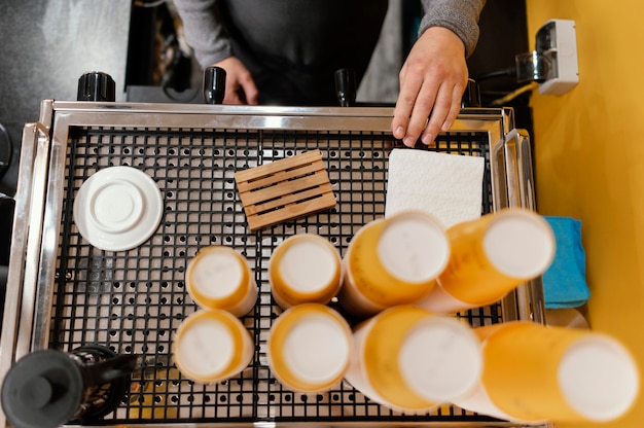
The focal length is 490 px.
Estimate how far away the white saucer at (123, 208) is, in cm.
91.7
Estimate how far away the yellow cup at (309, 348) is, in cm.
60.4
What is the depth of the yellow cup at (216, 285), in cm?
67.1
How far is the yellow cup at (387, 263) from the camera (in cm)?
60.4
